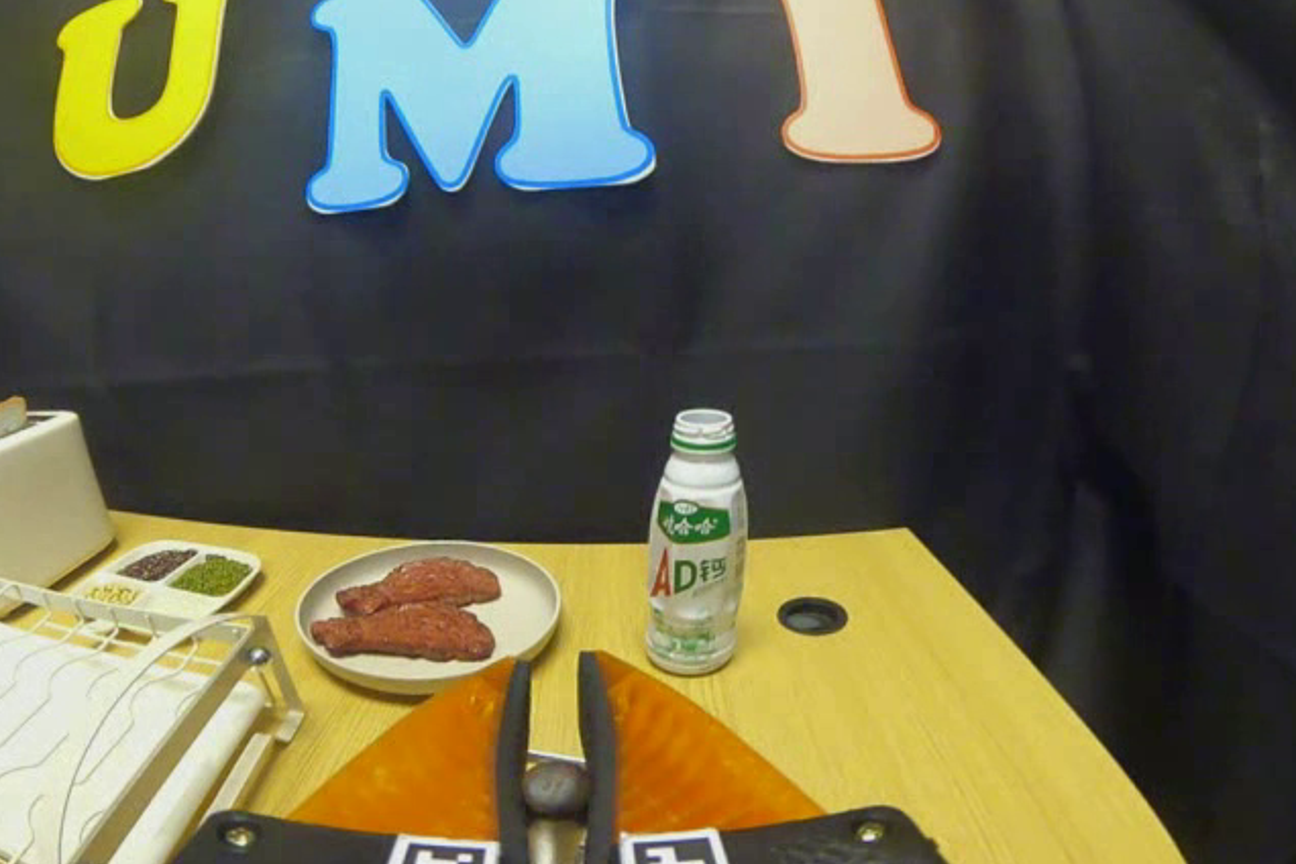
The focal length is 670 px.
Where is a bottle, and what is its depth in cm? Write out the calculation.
Position in the image: (697, 545)
Edge pixels: (648, 540), (746, 543)
Size in pixels = sqrt((746 - 648)^2 + (543 - 540)^2) = 98 px
Real size: about 5.8 cm
Depth = focal length * real size / size in pixels = 670 * 5.8 / 98 = 39.7 cm
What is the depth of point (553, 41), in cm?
55.1
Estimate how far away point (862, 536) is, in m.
0.61
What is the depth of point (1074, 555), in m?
0.58
